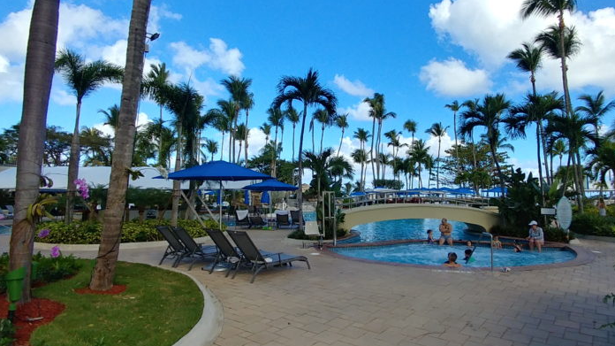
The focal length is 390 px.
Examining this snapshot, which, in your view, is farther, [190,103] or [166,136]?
[166,136]

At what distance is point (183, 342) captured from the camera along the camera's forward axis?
177 inches

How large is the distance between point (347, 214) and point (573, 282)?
12487mm

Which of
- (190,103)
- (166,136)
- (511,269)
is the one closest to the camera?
(511,269)

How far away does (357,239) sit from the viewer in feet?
60.8

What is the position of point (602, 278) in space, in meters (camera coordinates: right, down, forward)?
(6.50, 2.32, 8.04)

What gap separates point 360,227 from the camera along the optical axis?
29.2 meters

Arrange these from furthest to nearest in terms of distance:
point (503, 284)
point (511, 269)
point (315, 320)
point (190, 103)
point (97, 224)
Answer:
point (190, 103) > point (97, 224) > point (511, 269) > point (503, 284) > point (315, 320)

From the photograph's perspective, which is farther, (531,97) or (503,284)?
(531,97)

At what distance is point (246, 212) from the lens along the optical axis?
23.5 m

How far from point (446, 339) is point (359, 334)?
1.07 m

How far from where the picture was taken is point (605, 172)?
70.7 ft

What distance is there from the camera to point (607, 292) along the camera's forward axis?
22.3 feet

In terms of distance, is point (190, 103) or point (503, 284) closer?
point (503, 284)

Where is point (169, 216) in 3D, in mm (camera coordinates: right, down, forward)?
(-8177, 2559, 24912)

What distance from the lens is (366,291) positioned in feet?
23.3

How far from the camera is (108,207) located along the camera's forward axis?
656cm

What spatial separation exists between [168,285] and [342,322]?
3.21 metres

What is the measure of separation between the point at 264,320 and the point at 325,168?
511 inches

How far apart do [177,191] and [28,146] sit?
9.31 meters

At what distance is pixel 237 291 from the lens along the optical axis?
7.31m

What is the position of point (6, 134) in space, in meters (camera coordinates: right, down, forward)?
(-30.54, -4.05, 43.92)

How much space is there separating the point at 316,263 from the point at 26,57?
7126mm
